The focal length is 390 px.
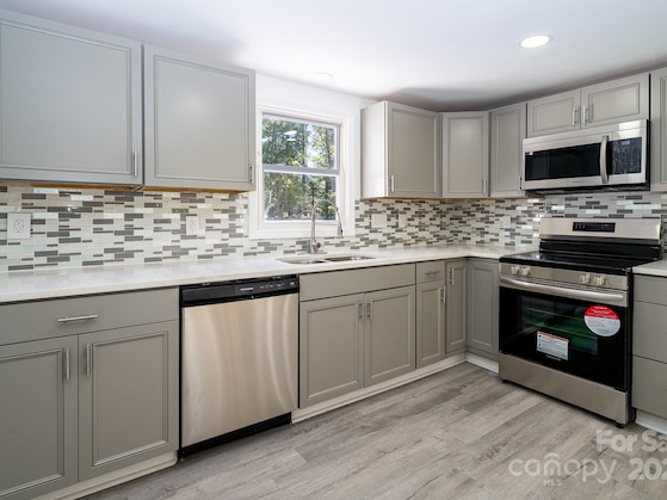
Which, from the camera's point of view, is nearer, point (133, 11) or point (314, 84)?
point (133, 11)

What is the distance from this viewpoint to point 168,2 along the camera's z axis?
6.14 feet

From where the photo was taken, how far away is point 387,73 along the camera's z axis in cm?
276

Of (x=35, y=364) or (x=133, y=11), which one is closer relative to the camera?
(x=35, y=364)

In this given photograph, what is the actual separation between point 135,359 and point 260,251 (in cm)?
122

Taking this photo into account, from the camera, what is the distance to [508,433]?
7.22 ft

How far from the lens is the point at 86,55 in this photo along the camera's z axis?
1.89 m

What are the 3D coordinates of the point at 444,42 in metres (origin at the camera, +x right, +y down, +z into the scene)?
(0.64, -1.21, 2.27)

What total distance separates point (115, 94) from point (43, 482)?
5.76 ft

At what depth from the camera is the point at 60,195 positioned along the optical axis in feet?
7.00

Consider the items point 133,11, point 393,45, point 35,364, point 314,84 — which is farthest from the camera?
point 314,84

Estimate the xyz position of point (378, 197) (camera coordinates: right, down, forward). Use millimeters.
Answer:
(375, -434, 3238)

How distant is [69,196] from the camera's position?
216 cm

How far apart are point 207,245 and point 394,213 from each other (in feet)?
5.78

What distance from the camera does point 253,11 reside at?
1.95 metres

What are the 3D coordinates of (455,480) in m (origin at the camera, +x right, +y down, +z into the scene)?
(0.57, 1.07, 1.82)

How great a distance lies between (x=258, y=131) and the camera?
284 centimetres

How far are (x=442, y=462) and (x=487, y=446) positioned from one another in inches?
11.9

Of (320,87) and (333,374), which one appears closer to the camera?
(333,374)

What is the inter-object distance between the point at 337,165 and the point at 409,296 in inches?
49.7

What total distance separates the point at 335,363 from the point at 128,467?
1.19 metres

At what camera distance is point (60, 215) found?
2135 mm

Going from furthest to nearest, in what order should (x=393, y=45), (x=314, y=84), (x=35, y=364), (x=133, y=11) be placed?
1. (x=314, y=84)
2. (x=393, y=45)
3. (x=133, y=11)
4. (x=35, y=364)
